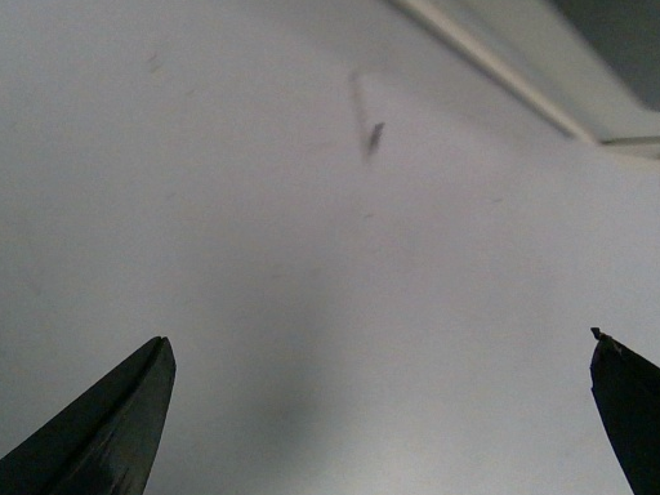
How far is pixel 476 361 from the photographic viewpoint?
0.277m

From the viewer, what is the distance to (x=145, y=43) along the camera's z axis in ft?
0.486

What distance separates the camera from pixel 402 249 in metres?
0.229

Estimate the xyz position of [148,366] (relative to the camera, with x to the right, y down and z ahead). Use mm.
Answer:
(-31, 20, 88)

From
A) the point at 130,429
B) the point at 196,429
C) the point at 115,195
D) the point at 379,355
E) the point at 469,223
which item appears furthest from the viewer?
the point at 469,223

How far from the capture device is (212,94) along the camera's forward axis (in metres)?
0.163

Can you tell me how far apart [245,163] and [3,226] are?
7.4 centimetres

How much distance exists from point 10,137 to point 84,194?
23 mm

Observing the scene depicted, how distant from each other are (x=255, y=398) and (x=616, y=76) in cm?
20.0

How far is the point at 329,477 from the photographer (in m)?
0.211

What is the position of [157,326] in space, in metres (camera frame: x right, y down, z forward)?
(-0.053, 0.024, 0.158)

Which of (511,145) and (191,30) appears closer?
(191,30)

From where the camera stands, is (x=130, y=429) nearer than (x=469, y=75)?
Yes

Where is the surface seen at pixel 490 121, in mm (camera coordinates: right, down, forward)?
(85, -66, 270)

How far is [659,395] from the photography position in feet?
0.270

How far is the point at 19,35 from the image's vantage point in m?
0.128

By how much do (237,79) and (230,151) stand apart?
0.079 ft

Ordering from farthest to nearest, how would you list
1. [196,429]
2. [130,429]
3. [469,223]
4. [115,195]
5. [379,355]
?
[469,223], [379,355], [196,429], [115,195], [130,429]

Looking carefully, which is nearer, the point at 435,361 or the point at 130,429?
the point at 130,429

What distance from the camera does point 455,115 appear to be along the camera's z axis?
0.248m

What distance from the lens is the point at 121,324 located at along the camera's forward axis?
0.496ft

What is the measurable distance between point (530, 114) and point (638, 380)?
24.3 cm

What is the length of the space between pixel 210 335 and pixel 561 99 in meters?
0.202
